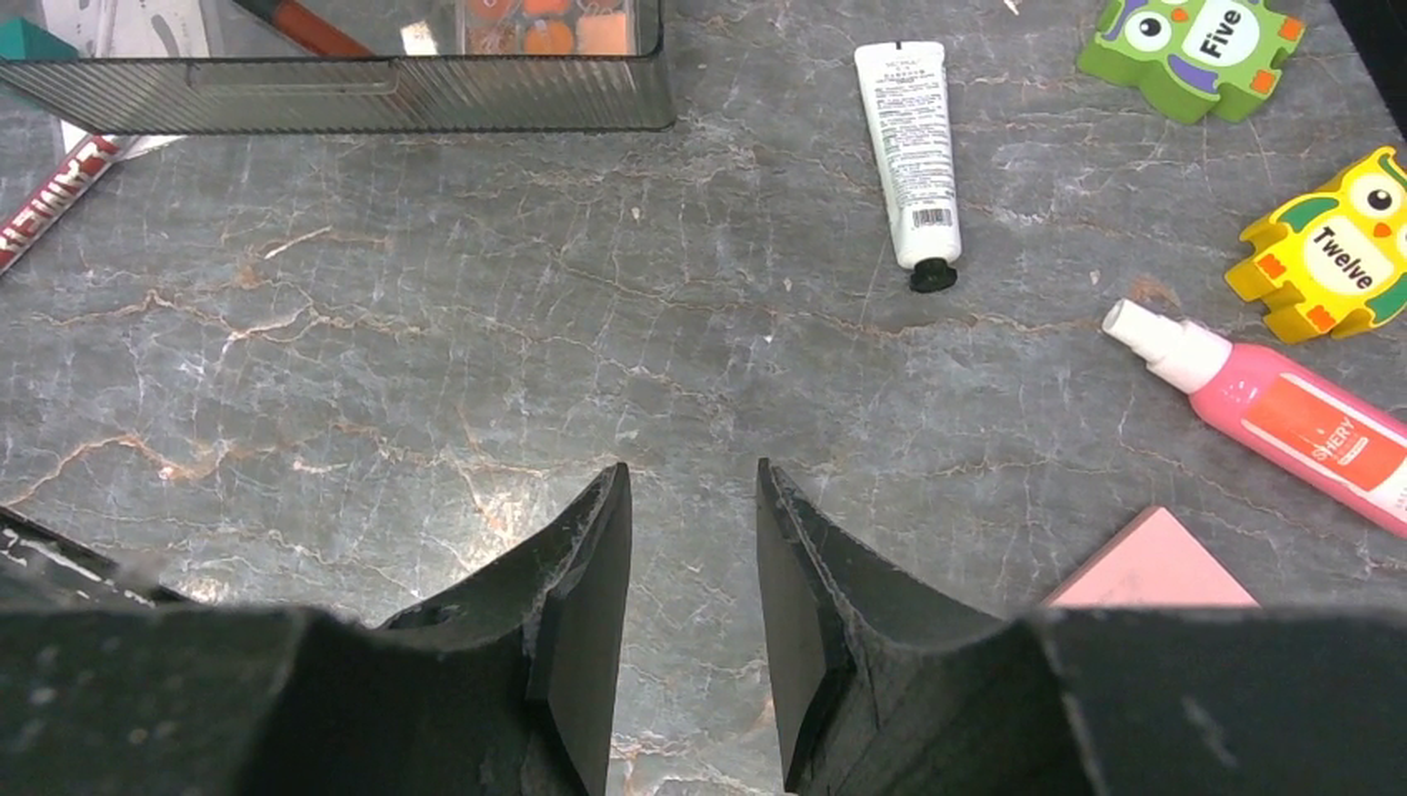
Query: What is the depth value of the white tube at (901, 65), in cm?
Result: 30.3 centimetres
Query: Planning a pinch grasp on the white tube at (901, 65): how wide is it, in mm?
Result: 27 millimetres
